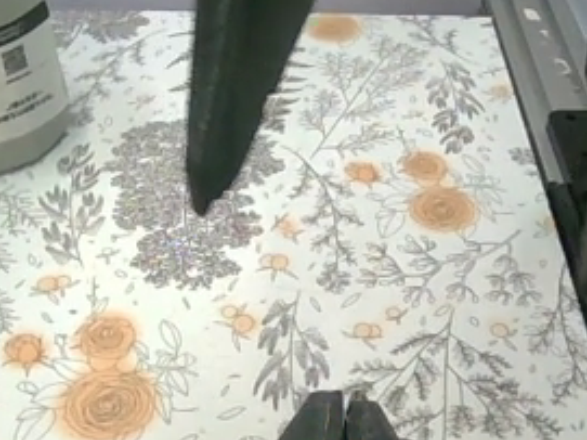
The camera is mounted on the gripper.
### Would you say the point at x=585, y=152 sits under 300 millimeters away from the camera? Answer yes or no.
no

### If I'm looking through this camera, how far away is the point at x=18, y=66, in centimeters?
48.9 centimeters from the camera.

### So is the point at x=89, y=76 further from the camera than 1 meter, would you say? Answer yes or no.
no

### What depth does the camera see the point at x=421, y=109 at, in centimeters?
57.3 centimeters.

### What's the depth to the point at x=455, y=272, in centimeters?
Depth: 45.5 centimeters.

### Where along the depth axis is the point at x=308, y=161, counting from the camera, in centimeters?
Roughly 53.1 centimeters.

